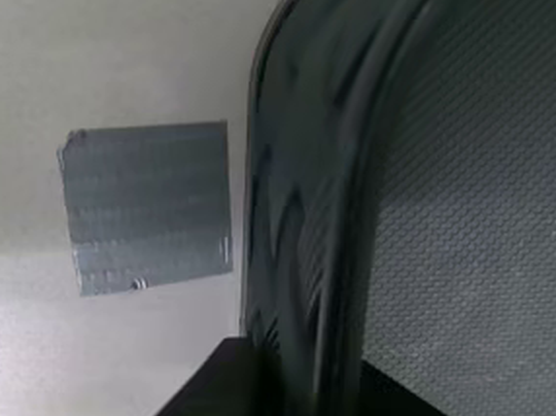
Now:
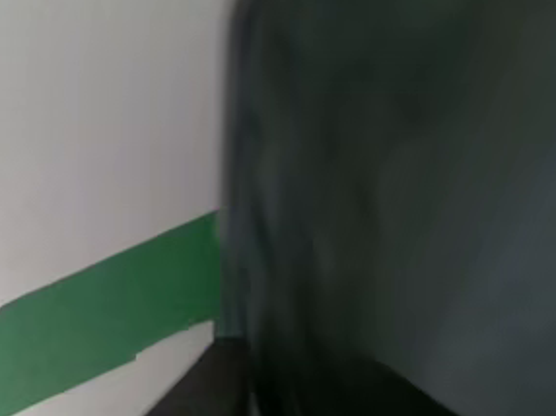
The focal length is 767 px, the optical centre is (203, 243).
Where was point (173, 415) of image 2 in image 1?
on the gripper
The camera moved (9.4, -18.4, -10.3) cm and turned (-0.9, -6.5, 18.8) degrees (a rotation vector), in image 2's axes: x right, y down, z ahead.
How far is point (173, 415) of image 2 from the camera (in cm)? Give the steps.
Same point in image 1: it moves with the camera, so can't triangulate
Depth ≈ 7.8 cm
